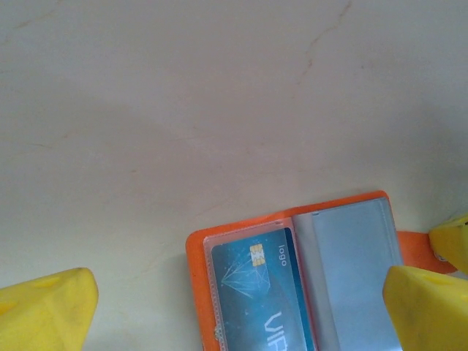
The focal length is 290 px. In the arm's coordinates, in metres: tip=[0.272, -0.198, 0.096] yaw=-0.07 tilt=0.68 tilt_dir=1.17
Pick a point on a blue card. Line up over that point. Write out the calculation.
Blue card: at (260, 294)
Going straight down, the gripper lands at: (212, 264)
Error right in the image ≈ 0.025 m
Error up in the image ≈ -0.015 m
Image right, in the arm's axes = (cos(yaw), sin(yaw)) = (cos(-0.07), sin(-0.07)) = (0.998, -0.070)
Image up, in the arm's axes = (-sin(yaw), cos(yaw)) = (0.070, 0.998)
Move = error right · image right + error up · image up = 0.025 · (0.998, -0.070) + (-0.015) · (0.070, 0.998) = (0.024, -0.017) m
New position = tip + move = (0.272, -0.198) + (0.024, -0.017) = (0.296, -0.215) m
Distance to move = √(0.024² + (-0.017)²) = 0.029 m
Lined up before moving (within 0.02 m)? 0.029 ≥ 0.02, so no
